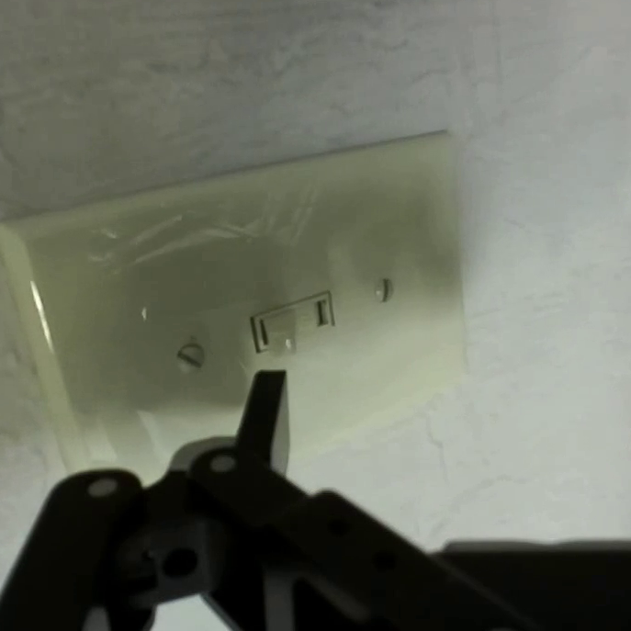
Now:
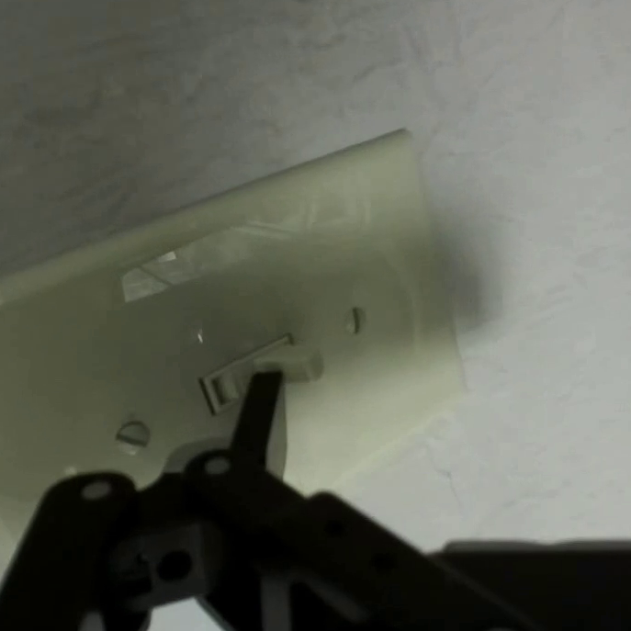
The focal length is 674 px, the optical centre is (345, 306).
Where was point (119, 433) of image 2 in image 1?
[180, 352]
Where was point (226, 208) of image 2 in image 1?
[293, 172]
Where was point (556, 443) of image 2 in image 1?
[535, 435]
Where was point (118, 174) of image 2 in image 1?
[211, 127]
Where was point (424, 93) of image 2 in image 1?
[466, 102]
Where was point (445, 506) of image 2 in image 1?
[435, 475]
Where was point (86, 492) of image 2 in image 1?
on the gripper
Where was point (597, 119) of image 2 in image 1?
[605, 150]
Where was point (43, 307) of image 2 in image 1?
[135, 231]
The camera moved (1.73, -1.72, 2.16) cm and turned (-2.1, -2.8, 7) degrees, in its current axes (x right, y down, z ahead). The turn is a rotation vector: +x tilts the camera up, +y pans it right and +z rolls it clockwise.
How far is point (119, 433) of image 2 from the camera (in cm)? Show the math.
Same point in image 1: (180, 352)
Lens distortion: small
Corrected for the turn = (180, 352) rotated by (2.1, 2.8, -7) degrees = (220, 344)
Shift in x = 220 - 119 = 101 px
Pixels from centre = 220 - 345 = -125 px
Depth = (focal length * move right - pixels from centre * move ahead) / shift = (674 * 1.73 - (-125) * 2.16) / 101 = (1166.02 - (-270)) / 101 = 1436.02 / 101 = 14.2 cm
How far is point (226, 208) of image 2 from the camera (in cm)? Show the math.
Same point in image 1: (293, 172)
Lens distortion: small
Corrected for the turn = (293, 172) rotated by (2.1, 2.8, -7) degrees = (308, 152)
Shift in x = 308 - 226 = 82 px
Pixels from centre = 308 - 345 = -37 px
Depth = (focal length * move right - pixels from centre * move ahead) / shift = (674 * 1.73 - (-37) * 2.16) / 82 = (1166.02 - (-79.92)) / 82 = 1245.94 / 82 = 15.2 cm
